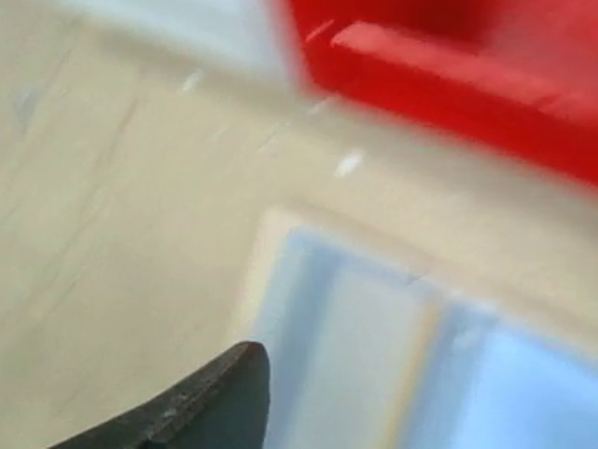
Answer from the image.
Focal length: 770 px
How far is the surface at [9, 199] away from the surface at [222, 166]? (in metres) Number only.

0.107

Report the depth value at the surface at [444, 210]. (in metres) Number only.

0.231

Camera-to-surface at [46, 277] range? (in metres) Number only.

0.324

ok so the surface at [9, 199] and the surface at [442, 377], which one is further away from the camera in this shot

surface at [9, 199]

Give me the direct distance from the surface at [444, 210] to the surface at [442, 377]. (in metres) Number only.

0.051

